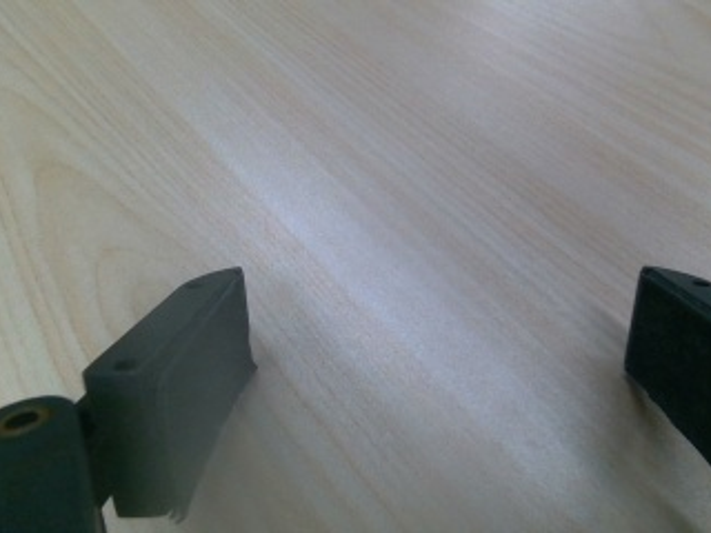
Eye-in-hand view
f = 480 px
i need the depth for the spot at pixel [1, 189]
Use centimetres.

Estimated at 13.5 cm.

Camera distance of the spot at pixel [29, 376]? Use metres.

0.109 m or so.

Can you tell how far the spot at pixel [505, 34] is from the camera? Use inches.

The depth is 5.9 in.

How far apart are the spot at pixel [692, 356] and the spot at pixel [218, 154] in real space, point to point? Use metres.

I get 0.119 m.

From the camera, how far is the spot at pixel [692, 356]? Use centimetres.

Approximately 6.9 cm.

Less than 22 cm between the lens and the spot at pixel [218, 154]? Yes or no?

Yes.

